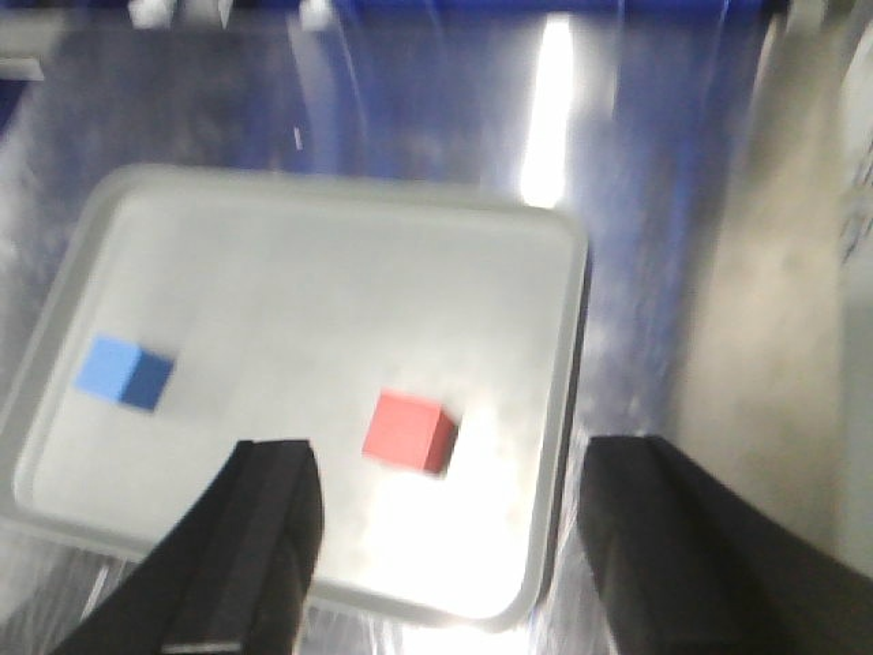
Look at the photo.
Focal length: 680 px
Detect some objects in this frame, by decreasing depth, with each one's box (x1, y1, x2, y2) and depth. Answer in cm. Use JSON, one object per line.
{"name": "gray tray", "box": [0, 166, 587, 628], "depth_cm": 42.7}
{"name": "blue cube", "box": [75, 336, 173, 411], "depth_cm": 39.3}
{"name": "red cube", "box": [363, 390, 456, 474], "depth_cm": 34.3}

